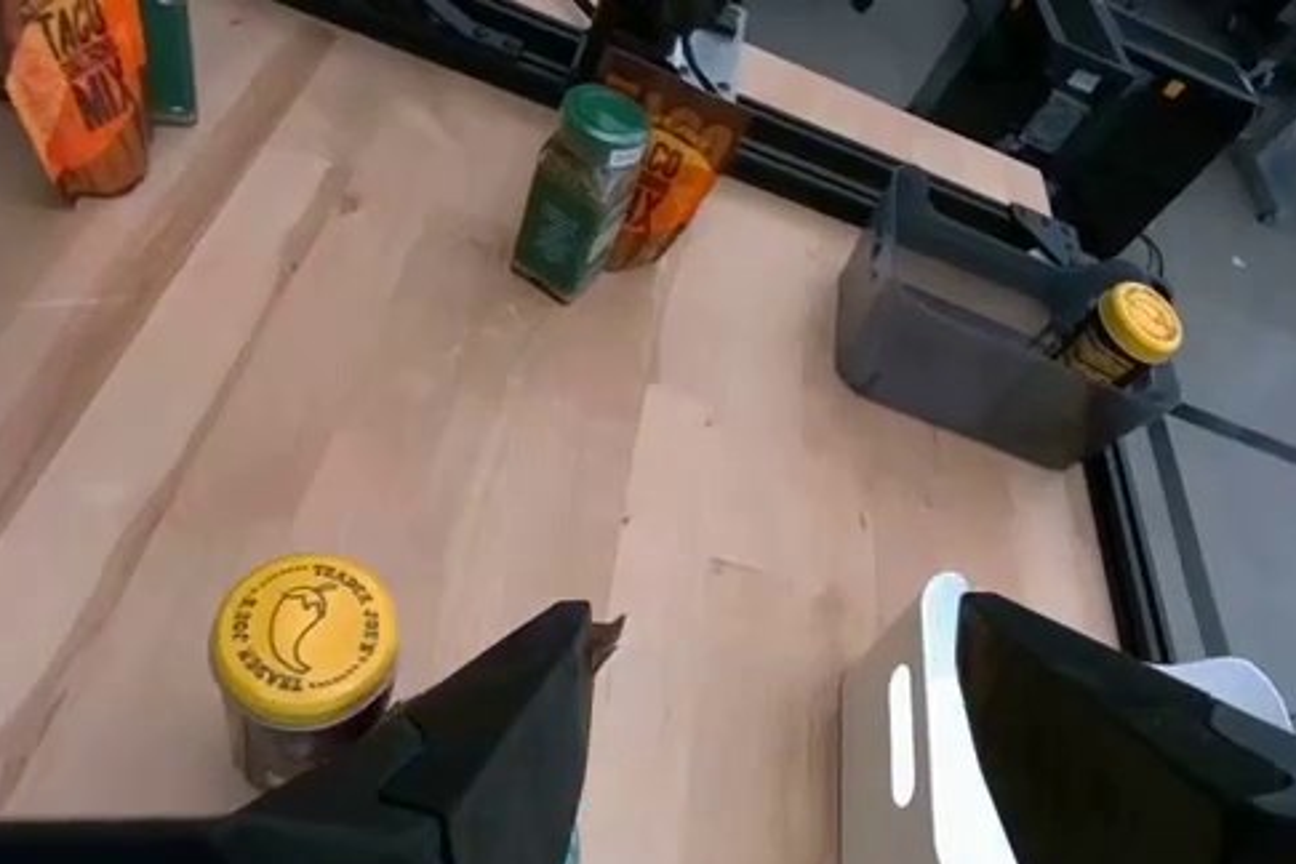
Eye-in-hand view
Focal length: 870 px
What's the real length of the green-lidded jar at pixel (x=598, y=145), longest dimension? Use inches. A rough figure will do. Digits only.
4

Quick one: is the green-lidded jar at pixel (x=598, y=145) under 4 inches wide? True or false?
true

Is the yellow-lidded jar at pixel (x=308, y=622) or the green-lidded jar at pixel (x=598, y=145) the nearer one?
yellow-lidded jar

